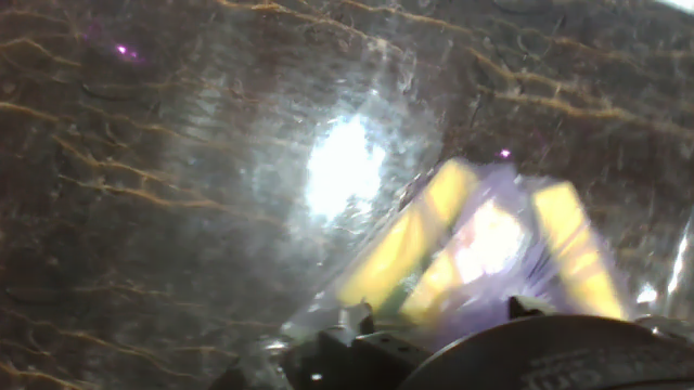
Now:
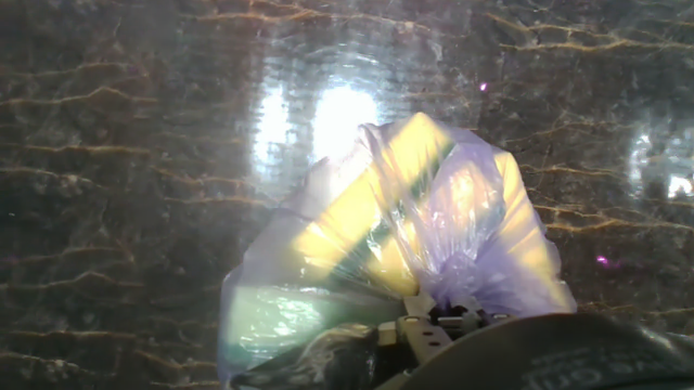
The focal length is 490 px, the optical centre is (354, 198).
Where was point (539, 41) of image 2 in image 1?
[522, 92]
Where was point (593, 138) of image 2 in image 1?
hidden
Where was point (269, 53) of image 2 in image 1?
[219, 40]
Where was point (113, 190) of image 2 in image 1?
[3, 153]
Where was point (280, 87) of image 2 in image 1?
[222, 79]
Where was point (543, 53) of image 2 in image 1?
[524, 106]
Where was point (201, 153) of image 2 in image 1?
[113, 133]
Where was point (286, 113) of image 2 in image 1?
[222, 109]
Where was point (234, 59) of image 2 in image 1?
[178, 38]
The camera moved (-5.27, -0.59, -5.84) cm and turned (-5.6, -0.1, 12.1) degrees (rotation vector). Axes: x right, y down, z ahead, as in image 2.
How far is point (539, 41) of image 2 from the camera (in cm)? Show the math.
Match in image 1: (522, 92)
Lens distortion: small
Without the rotation = (522, 92) rotated by (5.6, 0.1, -12.1) degrees = (496, 6)
Disparity in x = 496 − 539 = -43 px
Pixels from centre = 496 − 354 = 142 px
Depth = (focal length × move right − pixels from centre × move ahead) / disparity = (490 × (-5.27) − 142 × (-5.84)) / (-43) = (-2582.3 − (-829.28)) / (-43) = -1753.02 / (-43) = 40.8 cm
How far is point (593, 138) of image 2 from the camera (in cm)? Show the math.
Match in image 1: hidden, so can't triangulate
Depth ≈ 40.5 cm
